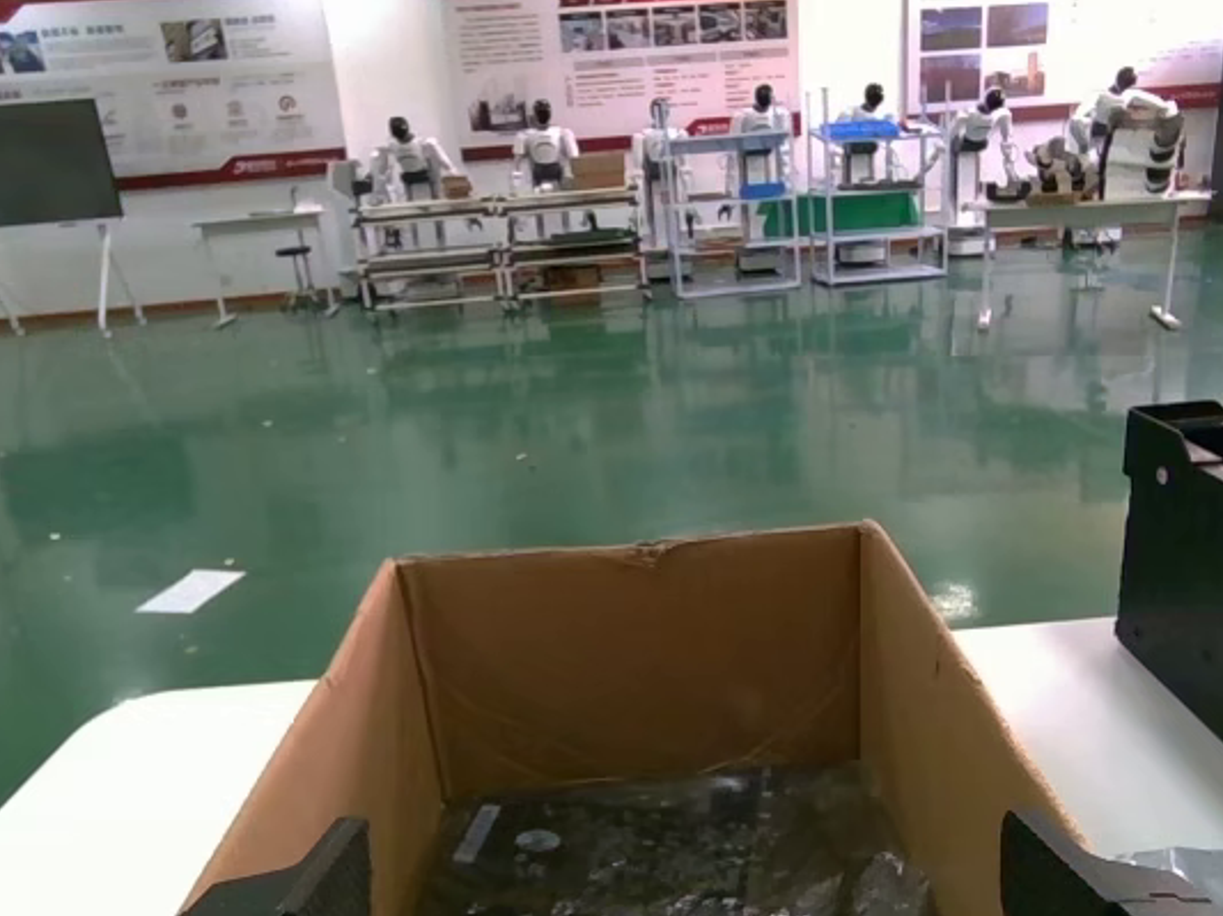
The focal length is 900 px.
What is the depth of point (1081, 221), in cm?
422.1
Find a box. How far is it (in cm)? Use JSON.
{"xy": [489, 673], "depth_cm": 46.4}
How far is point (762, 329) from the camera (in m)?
5.473
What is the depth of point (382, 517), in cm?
324.1
